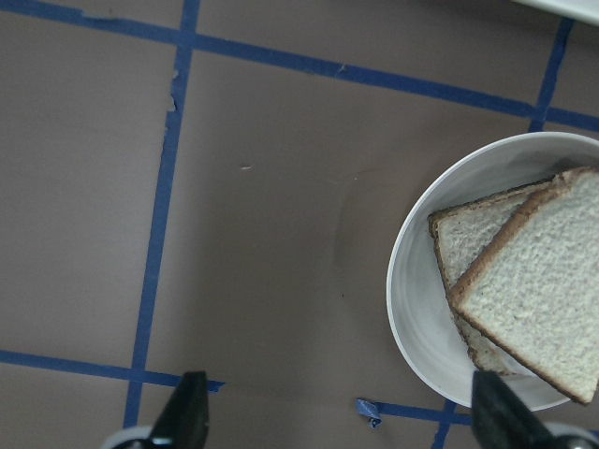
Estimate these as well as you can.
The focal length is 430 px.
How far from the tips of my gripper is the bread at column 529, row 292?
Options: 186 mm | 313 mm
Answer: 186 mm
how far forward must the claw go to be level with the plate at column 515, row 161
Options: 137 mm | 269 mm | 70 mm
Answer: 137 mm
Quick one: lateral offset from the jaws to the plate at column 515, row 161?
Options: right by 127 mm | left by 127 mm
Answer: right by 127 mm
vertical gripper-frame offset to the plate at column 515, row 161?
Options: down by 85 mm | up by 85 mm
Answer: up by 85 mm
